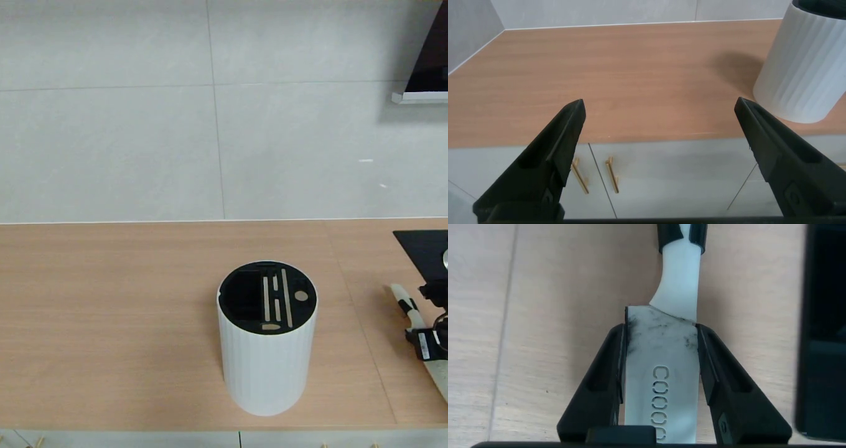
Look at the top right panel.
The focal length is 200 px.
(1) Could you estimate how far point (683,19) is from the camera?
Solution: 843 millimeters
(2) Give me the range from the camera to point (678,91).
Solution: 499 millimeters
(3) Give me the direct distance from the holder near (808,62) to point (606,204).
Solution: 660 millimeters
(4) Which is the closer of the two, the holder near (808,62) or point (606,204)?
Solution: The holder near (808,62)
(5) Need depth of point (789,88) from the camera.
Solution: 383 millimeters
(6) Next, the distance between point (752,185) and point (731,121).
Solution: 324 millimeters
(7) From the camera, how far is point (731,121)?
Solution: 418 millimeters
